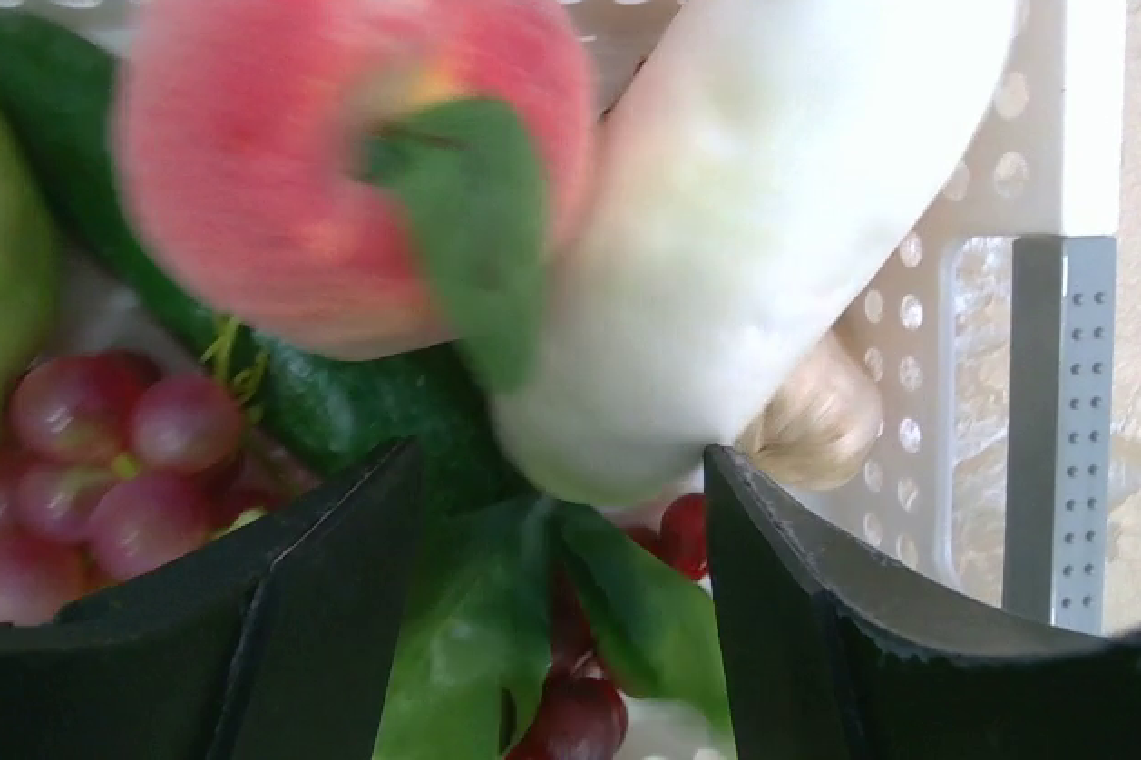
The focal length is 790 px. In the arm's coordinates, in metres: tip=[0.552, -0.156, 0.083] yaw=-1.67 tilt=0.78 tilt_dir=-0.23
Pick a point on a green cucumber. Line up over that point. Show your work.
Green cucumber: pixel (336, 405)
Spot straight below the gripper: (560, 455)
Offset right in the image ≈ -0.044 m
Offset up in the image ≈ 0.009 m
Image right, in the arm's axes = (cos(yaw), sin(yaw)) = (cos(-1.67), sin(-1.67)) = (-0.099, -0.995)
Image up, in the arm's axes = (-sin(yaw), cos(yaw)) = (0.995, -0.099)
Move = offset right × image right + offset up × image up = -0.044 × (-0.099, -0.995) + 0.009 × (0.995, -0.099) = (0.013, 0.043) m
New position = tip + move = (0.552, -0.156) + (0.013, 0.043) = (0.565, -0.113) m
Distance to move = √(0.013² + 0.043²) = 0.045 m
Lined up already (within 0.02 m)? 0.045 ≥ 0.02, so no
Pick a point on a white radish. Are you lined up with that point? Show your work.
White radish: pixel (795, 116)
Spot straight below the gripper: (560, 455)
Offset right in the image ≈ 0.035 m
Offset up in the image ≈ 0.060 m
Image right, in the arm's axes = (cos(yaw), sin(yaw)) = (cos(-1.67), sin(-1.67)) = (-0.099, -0.995)
Image up, in the arm's axes = (-sin(yaw), cos(yaw)) = (0.995, -0.099)
Move = offset right × image right + offset up × image up = 0.035 × (-0.099, -0.995) + 0.060 × (0.995, -0.099) = (0.056, -0.041) m
New position = tip + move = (0.552, -0.156) + (0.056, -0.041) = (0.608, -0.197) m
Distance to move = √(0.056² + (-0.041)²) = 0.069 m
Lined up (within 0.02 m)? 0.069 ≥ 0.02, so no
